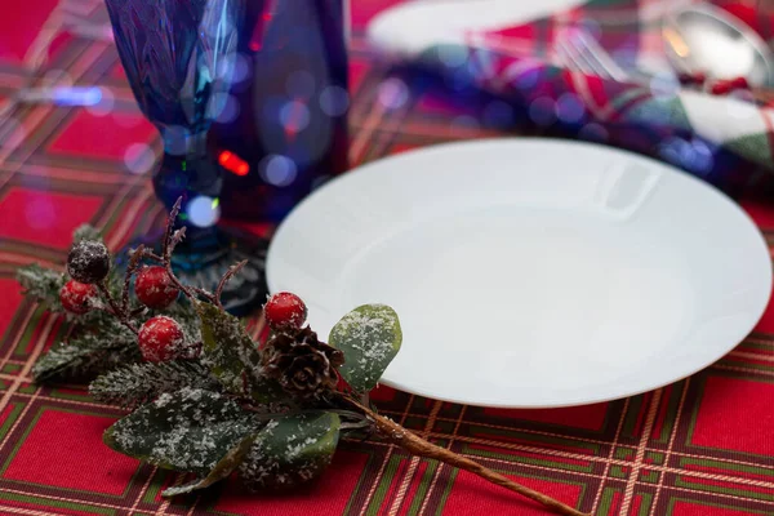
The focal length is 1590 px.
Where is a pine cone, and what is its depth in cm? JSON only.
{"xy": [302, 363], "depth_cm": 63.9}
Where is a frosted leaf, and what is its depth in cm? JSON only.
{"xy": [182, 430], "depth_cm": 66.3}
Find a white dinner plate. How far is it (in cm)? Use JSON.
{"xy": [530, 267], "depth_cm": 80.9}
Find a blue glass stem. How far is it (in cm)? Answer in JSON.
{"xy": [187, 173], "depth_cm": 78.0}
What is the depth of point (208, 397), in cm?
67.0
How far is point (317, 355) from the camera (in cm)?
63.9
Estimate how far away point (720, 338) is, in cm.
71.6
